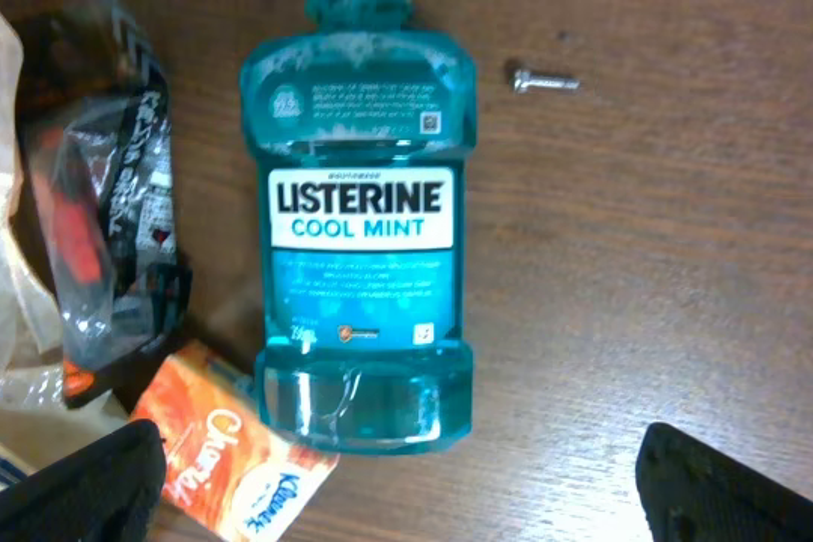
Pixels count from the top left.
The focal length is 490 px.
Hit the small orange packet at (244, 479) from its right side, as seen in the image: would it move toward the picture's middle?
no
Sideways bump of the small orange packet at (244, 479) with the gripper: trailing edge is right or left, camera view?
right
